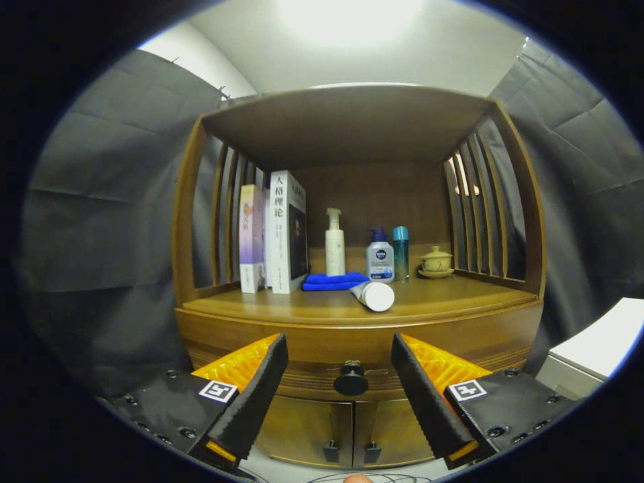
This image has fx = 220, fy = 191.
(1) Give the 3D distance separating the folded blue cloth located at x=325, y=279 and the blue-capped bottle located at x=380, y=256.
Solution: Somewhere around 5.3 in.
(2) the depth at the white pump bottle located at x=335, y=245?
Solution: 19.0 in.
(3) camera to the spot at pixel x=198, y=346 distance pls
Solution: 10.2 in.
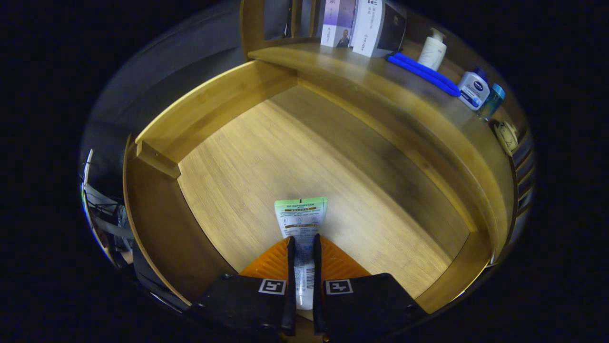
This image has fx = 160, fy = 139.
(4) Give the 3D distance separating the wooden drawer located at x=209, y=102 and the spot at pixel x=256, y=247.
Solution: Somewhere around 9.0 in.
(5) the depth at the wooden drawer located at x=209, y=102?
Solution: 6.4 in.
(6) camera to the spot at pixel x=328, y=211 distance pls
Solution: 6.7 in.
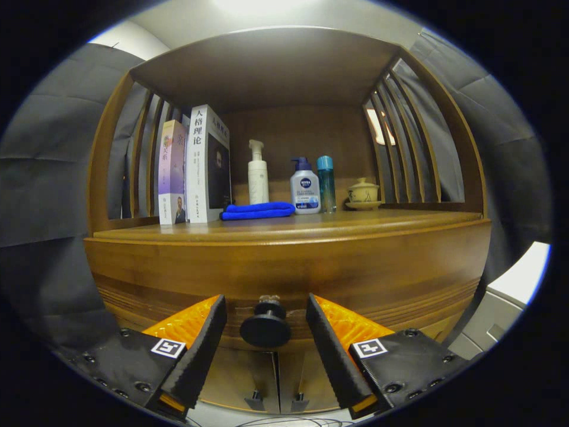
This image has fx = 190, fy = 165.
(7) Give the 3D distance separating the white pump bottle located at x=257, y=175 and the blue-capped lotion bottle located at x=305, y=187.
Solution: Somewhere around 4.1 in.
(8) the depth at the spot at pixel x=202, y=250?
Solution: 6.2 in.
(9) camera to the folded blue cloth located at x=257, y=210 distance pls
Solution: 13.8 in.
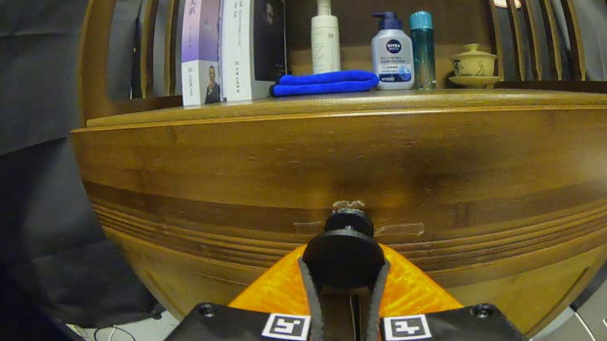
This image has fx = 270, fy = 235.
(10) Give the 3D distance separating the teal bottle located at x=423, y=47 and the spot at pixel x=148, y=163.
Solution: Somewhere around 15.2 in.
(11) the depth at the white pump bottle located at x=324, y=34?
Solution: 13.4 in.
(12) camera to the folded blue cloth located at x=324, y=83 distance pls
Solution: 12.5 in.
